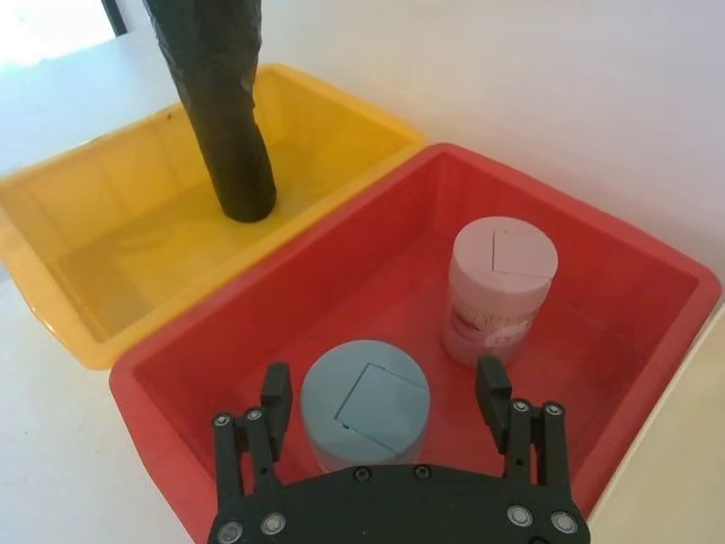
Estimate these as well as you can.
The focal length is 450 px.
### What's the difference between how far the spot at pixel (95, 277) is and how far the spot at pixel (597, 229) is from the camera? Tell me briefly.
Roughly 3.5 in farther from the camera.

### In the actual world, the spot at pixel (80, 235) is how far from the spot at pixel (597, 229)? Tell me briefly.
About 15.6 in, straight-line.

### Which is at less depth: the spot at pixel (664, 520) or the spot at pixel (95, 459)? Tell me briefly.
It looks like the spot at pixel (664, 520) is nearer.

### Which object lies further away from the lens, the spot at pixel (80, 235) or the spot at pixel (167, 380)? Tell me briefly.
I'd go with the spot at pixel (80, 235).

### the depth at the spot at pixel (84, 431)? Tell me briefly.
It's about 10.9 in away.

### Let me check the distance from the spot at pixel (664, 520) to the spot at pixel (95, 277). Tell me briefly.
I'd say 16.4 in.

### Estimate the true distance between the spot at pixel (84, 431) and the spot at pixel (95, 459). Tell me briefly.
I get 0.8 in.

